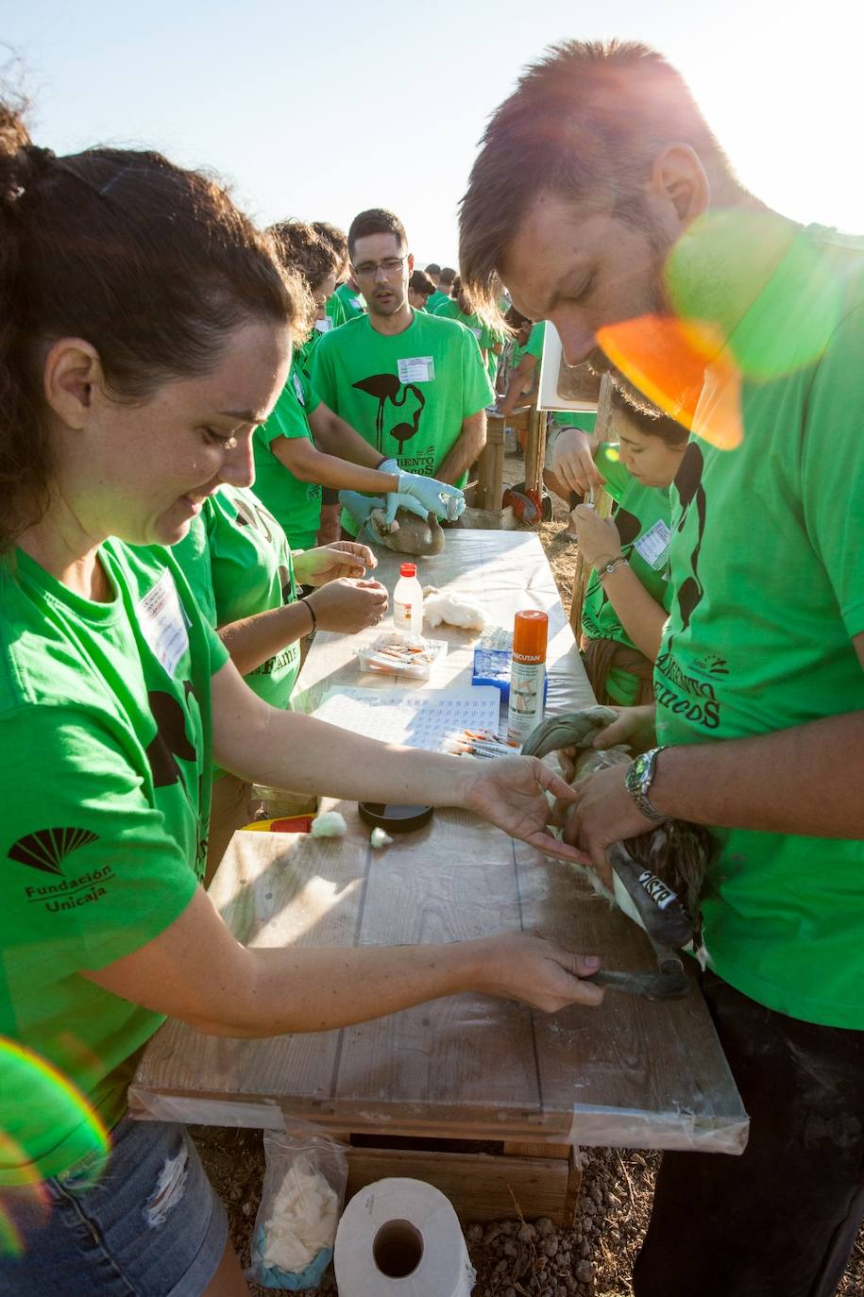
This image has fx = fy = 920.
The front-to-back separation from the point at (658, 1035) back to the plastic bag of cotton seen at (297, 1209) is 30.0 cm.
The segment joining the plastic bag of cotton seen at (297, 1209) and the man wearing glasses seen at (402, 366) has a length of 188.5 cm.
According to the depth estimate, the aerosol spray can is 124.7 cm from the camera.
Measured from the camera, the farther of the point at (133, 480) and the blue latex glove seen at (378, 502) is the blue latex glove seen at (378, 502).
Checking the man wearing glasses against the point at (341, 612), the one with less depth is the point at (341, 612).
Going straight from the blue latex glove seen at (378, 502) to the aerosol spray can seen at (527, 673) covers 111.2 cm.
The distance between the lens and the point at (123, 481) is 72.7 cm.
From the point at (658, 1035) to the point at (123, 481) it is 65.3 cm.
